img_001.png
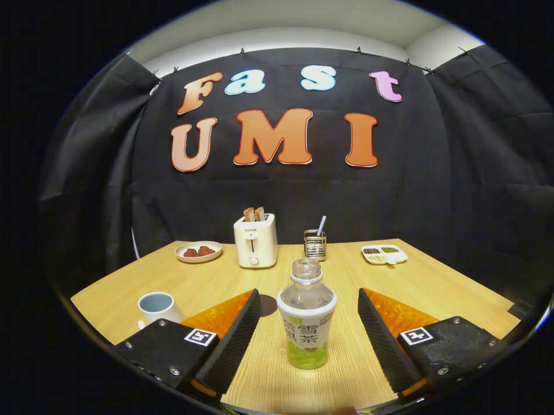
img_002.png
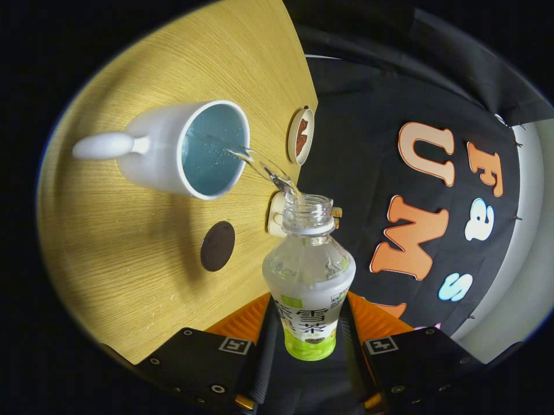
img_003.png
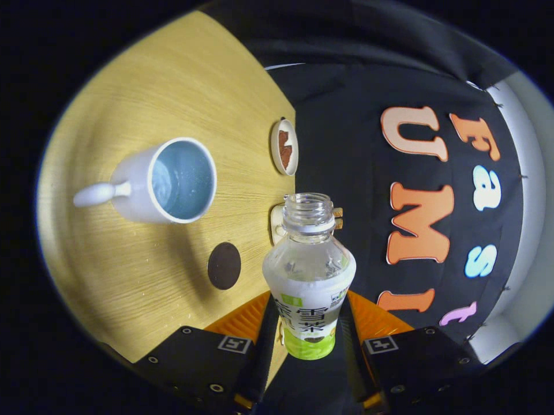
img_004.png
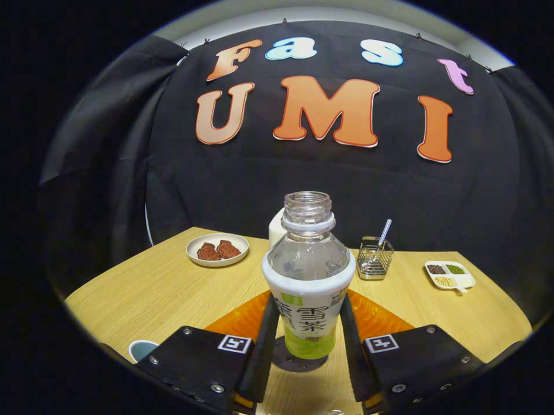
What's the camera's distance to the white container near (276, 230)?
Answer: Around 39.8 cm
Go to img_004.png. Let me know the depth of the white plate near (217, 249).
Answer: Around 55.4 cm
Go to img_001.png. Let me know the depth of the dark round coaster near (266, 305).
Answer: Around 38.8 cm
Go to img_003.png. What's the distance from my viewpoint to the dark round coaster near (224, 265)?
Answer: Around 32.9 cm
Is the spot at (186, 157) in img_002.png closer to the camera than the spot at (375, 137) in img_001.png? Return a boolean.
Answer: True
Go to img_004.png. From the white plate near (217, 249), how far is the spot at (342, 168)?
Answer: Around 49.9 cm
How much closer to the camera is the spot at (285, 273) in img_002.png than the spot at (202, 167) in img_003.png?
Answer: 7.8 cm
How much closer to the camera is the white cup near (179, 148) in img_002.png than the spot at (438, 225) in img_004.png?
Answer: 41.8 cm
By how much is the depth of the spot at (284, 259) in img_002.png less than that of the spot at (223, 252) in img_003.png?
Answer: 23.3 cm
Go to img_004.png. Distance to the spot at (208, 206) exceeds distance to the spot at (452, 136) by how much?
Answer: Around 41.3 cm
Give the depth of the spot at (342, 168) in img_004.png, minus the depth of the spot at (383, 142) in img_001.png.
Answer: -16.1 cm
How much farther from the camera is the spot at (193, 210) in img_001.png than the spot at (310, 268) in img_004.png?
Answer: 85.8 cm
